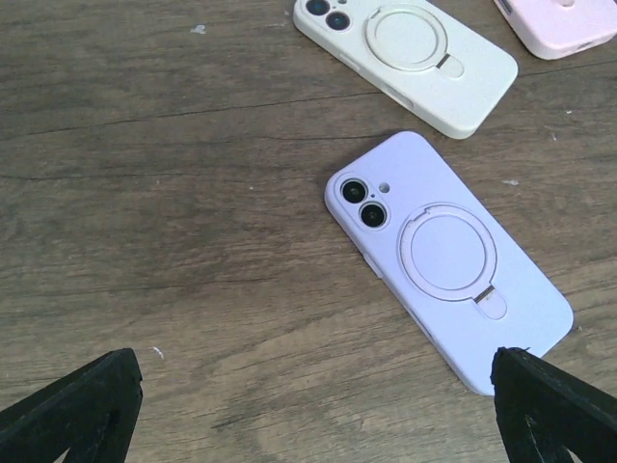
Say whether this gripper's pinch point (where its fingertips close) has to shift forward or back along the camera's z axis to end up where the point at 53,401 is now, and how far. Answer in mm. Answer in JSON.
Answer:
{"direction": "back", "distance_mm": 28}

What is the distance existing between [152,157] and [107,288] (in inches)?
3.30

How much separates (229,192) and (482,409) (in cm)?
19.1

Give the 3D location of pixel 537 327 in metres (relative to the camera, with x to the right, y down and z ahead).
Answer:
(0.125, 0.051, 0.208)

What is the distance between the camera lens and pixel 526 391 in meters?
0.078

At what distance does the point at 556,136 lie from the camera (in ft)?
0.836

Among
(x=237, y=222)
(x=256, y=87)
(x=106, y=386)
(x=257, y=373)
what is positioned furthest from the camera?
(x=256, y=87)

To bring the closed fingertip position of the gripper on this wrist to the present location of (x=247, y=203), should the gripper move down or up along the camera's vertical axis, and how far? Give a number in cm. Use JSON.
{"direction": "up", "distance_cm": 5.4}

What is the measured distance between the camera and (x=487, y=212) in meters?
0.225

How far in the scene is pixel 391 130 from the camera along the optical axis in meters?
0.249

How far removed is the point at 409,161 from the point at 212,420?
184 millimetres

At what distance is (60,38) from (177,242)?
171mm

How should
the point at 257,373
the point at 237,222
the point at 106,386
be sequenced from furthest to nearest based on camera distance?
the point at 237,222 > the point at 257,373 > the point at 106,386

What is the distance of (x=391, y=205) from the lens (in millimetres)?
221

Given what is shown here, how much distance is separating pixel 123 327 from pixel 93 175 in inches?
3.78

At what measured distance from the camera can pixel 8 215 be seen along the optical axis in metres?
0.221

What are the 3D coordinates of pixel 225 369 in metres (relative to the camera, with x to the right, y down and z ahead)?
(-0.047, 0.073, 0.205)

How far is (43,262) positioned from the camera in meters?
0.215

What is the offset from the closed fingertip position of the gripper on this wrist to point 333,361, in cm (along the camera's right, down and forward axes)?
(1.1, 3.5, 11.4)

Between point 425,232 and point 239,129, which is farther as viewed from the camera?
point 239,129

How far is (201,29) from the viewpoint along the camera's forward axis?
264mm

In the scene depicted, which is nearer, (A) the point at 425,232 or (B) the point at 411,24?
(A) the point at 425,232

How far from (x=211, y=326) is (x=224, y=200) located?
0.075 meters

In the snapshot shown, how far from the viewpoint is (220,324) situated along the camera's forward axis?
0.692 feet

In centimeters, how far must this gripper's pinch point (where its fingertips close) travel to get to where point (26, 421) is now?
5.8

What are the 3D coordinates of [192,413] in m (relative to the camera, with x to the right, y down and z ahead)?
(-0.063, 0.094, 0.198)

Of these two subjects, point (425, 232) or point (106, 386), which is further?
point (425, 232)
